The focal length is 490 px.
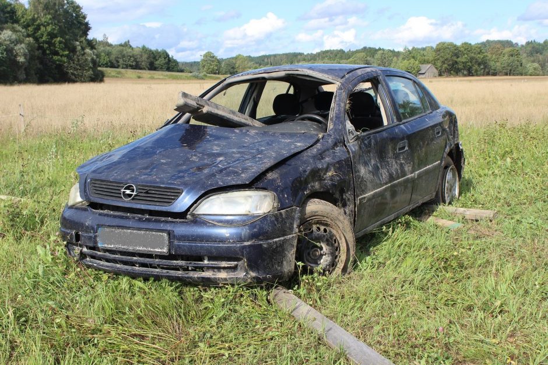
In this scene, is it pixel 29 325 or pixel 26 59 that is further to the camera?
pixel 26 59

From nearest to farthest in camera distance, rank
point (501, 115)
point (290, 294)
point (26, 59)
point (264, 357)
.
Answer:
point (264, 357) < point (290, 294) < point (501, 115) < point (26, 59)

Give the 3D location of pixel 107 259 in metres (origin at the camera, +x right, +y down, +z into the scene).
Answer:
(-1.09, 0.50, 3.21)

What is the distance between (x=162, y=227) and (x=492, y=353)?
2052 mm

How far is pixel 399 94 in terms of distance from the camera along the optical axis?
4.84 m

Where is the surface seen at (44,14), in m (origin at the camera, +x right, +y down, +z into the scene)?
(-31.19, -22.79, 66.56)

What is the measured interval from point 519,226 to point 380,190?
1.79 meters

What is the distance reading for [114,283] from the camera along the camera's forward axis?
3.32 meters

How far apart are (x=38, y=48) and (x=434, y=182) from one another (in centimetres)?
6520

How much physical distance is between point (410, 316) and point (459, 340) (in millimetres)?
350

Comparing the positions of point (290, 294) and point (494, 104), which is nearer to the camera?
point (290, 294)

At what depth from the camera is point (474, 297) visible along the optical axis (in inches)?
133

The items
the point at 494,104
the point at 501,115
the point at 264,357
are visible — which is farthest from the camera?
the point at 494,104

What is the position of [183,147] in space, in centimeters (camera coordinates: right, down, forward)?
(-67, -26, 362)

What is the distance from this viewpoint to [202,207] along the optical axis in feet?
9.89

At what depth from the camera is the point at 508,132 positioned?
379 inches

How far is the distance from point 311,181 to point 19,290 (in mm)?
2138

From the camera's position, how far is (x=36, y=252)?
4098 millimetres

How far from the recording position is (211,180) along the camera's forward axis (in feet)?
10.1

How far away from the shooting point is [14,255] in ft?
13.2

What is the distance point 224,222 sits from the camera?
2.96m

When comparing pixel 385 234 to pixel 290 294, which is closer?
pixel 290 294

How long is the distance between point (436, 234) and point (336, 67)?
183cm
